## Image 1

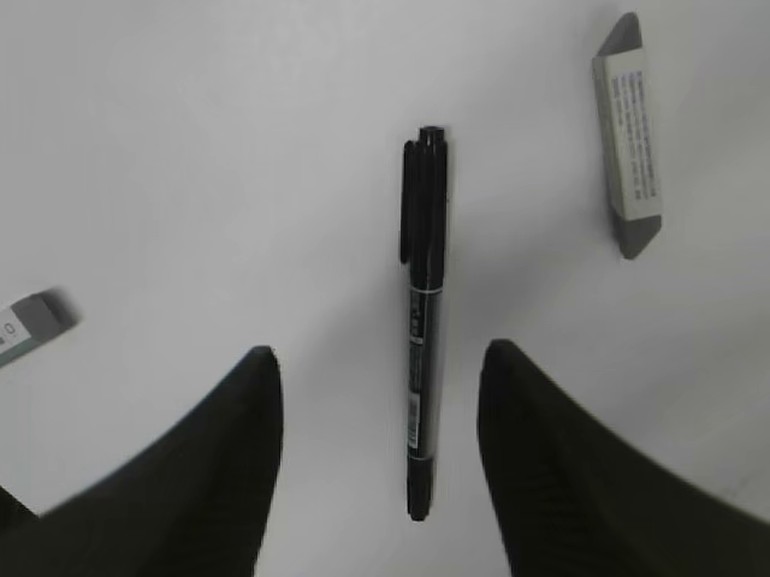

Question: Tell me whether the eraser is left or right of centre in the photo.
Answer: right

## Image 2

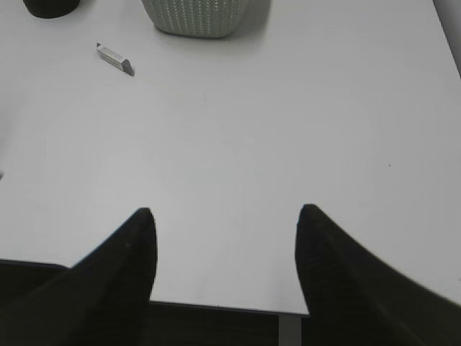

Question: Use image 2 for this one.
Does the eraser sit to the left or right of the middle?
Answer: left

